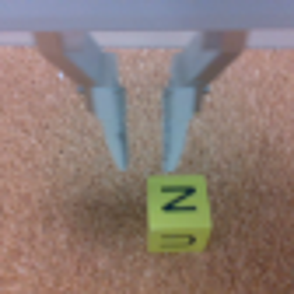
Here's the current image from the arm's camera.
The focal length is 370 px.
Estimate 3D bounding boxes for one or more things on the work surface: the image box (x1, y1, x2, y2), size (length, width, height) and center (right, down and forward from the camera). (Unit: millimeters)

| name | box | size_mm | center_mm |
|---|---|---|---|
| yellow-green letter cube | [147, 175, 214, 252] | [36, 36, 34] | [18, 42, 224] |

